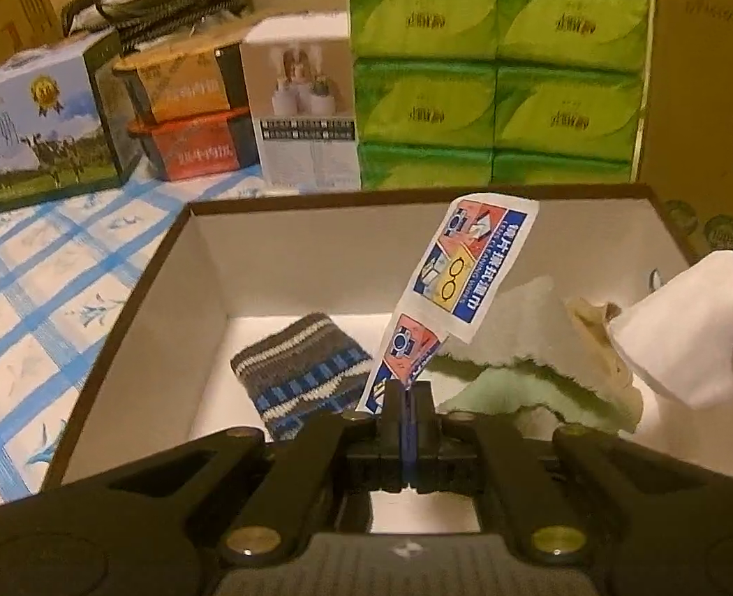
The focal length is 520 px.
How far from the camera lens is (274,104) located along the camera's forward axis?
0.524 meters

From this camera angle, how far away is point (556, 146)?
1.430ft

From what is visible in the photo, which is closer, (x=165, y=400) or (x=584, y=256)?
(x=165, y=400)

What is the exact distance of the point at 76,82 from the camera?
21.79 inches

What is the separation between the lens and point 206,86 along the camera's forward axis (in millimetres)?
569

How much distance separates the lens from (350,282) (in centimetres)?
40.2

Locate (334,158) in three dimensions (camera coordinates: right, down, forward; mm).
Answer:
(-36, -150, 550)

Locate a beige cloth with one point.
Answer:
(596,325)

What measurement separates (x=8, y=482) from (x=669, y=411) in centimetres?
49.2

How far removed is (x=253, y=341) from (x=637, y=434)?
11.70 inches

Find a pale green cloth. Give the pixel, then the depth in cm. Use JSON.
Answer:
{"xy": [526, 388], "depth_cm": 29.8}

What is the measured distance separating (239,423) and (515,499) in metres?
0.316

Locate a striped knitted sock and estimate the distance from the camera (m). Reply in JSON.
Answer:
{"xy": [299, 367], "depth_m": 0.365}

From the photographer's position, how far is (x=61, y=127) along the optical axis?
0.588 metres

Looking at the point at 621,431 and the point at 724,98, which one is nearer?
the point at 621,431

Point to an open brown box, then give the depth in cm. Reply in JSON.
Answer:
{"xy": [142, 298], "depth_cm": 30.3}

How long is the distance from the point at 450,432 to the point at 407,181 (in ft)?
1.365

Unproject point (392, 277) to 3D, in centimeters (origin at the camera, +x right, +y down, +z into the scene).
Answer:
(2.0, -1.5, 39.4)

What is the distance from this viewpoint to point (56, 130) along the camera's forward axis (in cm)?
58.9

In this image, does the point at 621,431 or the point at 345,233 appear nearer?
the point at 621,431

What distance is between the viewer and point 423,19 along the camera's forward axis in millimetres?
402
